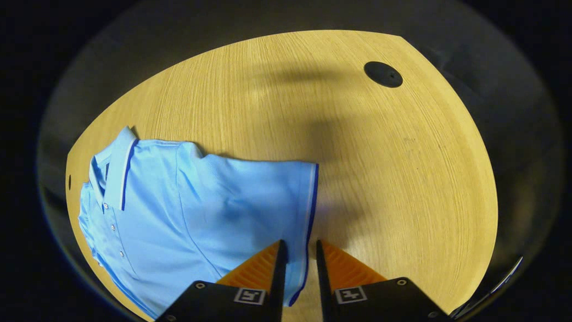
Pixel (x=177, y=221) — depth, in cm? It's 12.5 centimeters away.
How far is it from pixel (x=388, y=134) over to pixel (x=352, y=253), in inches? Close to 4.9 inches.
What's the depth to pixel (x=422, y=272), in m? Around 0.099 meters.
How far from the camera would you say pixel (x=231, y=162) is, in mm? It's roughly 141 millimeters from the lens.
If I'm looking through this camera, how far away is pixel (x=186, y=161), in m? I'd say 0.141 meters.
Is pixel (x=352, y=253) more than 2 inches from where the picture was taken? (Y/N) Y
